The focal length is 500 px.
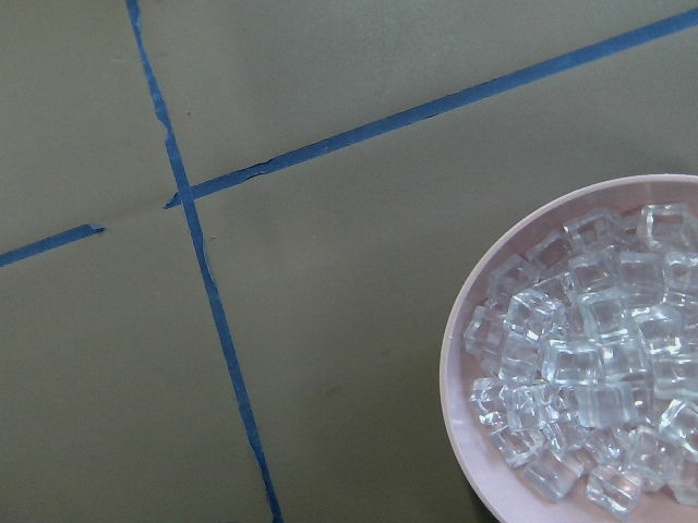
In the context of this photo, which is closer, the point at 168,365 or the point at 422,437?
the point at 422,437

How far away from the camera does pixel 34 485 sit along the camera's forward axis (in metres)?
0.421

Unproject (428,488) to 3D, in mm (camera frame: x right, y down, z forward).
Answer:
(55, 163, 359)

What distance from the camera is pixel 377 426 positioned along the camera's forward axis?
1.196 feet

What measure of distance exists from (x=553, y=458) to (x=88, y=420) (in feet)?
1.149

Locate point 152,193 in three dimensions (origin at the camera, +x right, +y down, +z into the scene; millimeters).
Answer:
(-154, -52, 392)

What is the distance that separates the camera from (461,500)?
0.354 meters

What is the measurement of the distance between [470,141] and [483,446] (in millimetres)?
197

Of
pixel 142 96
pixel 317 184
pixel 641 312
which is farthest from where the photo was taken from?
pixel 142 96

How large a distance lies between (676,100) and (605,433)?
21.3cm

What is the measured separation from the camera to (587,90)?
0.330 metres

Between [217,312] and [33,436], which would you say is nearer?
[217,312]

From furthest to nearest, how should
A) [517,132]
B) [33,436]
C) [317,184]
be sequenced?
1. [33,436]
2. [317,184]
3. [517,132]

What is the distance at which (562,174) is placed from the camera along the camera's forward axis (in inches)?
13.18

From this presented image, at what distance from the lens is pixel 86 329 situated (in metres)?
0.406

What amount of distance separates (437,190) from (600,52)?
0.136m

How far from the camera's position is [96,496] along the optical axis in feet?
1.344

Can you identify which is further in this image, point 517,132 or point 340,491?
point 340,491

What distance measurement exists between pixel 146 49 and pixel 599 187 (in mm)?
338

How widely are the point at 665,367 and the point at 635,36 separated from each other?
0.686 ft

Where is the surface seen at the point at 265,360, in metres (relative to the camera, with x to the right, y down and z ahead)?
(-0.064, 0.076, 0.379)

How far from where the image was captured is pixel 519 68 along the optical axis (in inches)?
13.30

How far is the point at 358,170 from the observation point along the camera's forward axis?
361 mm
